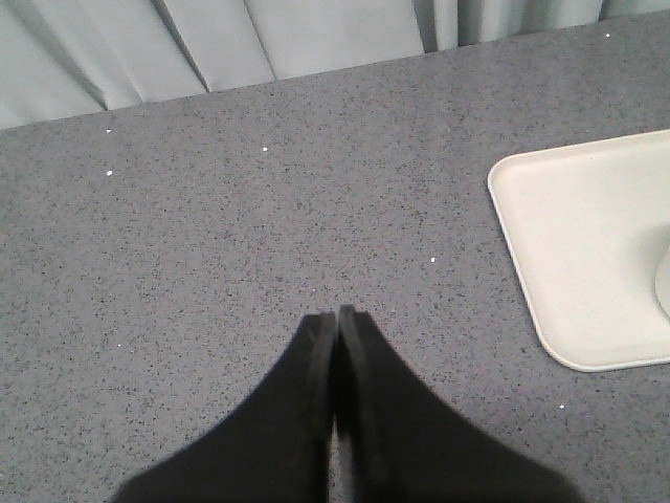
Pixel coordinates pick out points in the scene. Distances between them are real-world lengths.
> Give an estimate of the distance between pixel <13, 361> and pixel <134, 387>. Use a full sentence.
Measured point to point, pixel <13, 361> and pixel <134, 387> are 0.133 m apart.
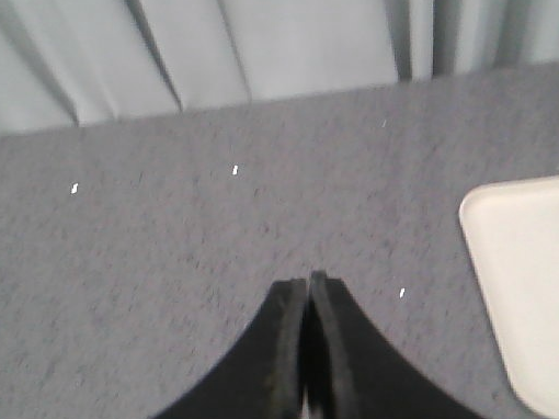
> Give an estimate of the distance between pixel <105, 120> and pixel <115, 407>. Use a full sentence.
Measured point to point, pixel <105, 120> and pixel <115, 407> are 0.395 m apart.
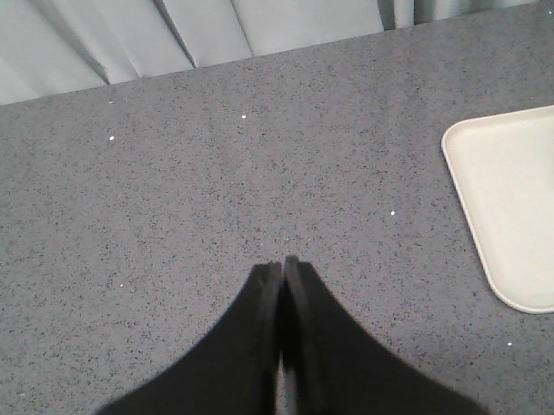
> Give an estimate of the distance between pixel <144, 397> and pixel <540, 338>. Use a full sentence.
Measured point to point, pixel <144, 397> and pixel <540, 338> are 0.392 m apart.
